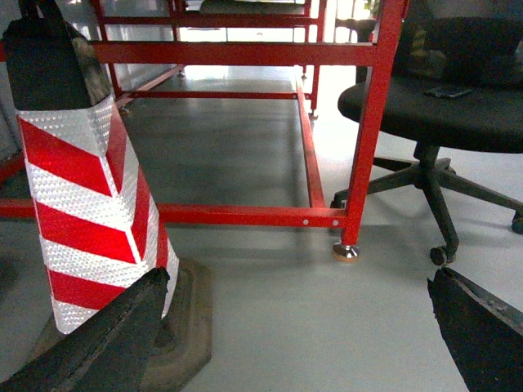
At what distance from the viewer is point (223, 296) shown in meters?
0.830

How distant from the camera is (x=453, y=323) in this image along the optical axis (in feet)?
0.287

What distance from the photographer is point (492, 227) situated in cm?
108.4

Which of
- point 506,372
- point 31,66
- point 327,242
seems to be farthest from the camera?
point 327,242

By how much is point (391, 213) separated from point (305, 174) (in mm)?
402

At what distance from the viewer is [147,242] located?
0.615 m

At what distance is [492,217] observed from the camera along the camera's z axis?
44.77 inches

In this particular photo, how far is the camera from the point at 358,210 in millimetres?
870

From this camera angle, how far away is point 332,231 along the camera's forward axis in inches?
42.02

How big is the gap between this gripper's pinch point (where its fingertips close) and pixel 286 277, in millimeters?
814

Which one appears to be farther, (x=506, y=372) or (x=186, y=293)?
(x=186, y=293)

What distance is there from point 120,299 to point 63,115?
478 mm

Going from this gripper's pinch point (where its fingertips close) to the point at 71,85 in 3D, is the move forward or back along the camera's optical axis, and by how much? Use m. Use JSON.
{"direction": "forward", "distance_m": 0.350}

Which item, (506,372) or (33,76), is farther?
(33,76)

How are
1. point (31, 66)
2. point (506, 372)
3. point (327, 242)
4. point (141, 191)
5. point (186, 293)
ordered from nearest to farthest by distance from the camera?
point (506, 372) < point (31, 66) < point (141, 191) < point (186, 293) < point (327, 242)

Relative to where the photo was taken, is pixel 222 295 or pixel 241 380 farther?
pixel 222 295

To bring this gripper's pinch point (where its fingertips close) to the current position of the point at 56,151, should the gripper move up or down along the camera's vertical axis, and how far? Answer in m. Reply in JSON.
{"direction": "up", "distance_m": 0.098}

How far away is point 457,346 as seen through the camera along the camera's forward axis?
87 mm

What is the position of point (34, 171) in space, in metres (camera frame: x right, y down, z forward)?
(-0.348, -0.048, 0.487)

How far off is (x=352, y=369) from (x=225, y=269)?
0.410 meters

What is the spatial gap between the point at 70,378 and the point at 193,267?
0.840 m

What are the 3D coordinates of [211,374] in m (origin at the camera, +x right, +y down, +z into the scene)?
(-0.111, 0.348, 0.658)

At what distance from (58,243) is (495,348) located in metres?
0.611

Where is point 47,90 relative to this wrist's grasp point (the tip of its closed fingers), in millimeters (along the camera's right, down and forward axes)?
(-311, -179, 347)

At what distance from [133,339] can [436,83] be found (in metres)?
1.197

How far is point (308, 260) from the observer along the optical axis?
951mm

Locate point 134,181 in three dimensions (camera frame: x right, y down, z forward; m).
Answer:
(-0.240, -0.039, 0.595)
